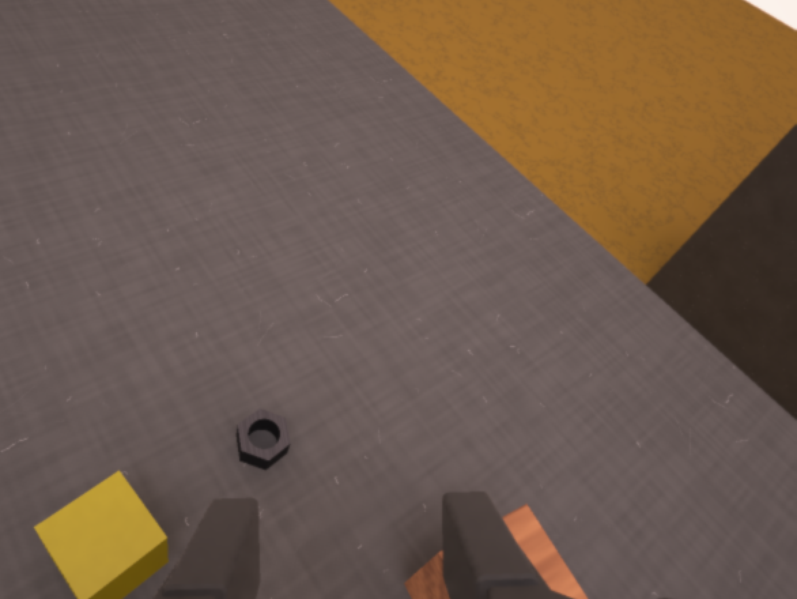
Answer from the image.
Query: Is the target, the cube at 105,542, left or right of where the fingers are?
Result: left
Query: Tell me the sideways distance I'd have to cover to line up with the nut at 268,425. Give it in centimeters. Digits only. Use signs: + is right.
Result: -3
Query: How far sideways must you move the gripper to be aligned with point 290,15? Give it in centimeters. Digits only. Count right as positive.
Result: -5
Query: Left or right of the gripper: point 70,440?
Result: left
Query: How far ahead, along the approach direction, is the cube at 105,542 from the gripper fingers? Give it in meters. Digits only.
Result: 0.07
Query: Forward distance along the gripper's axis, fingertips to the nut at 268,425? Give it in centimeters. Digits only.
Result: 13
